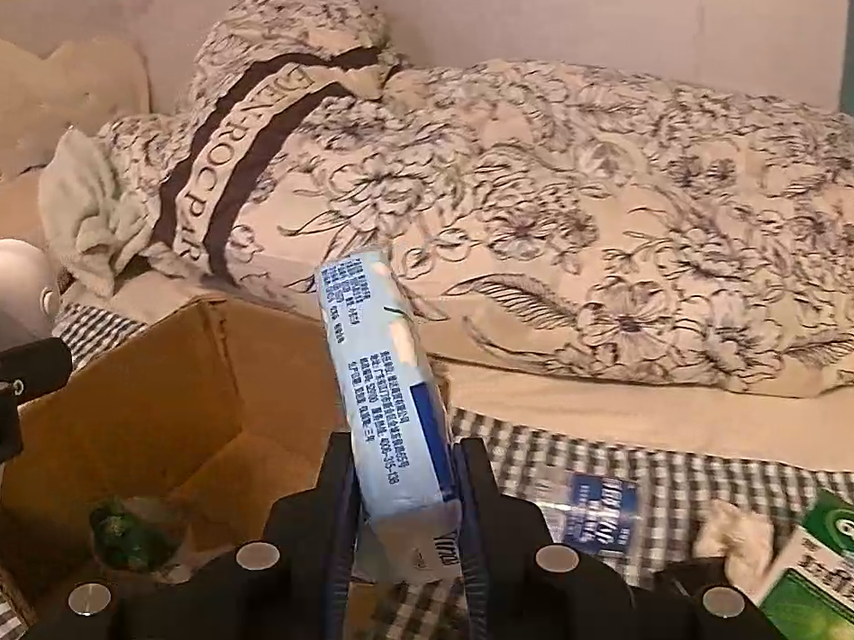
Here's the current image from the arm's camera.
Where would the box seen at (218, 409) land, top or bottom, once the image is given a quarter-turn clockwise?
top

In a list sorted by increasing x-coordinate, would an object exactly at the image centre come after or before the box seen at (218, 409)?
after

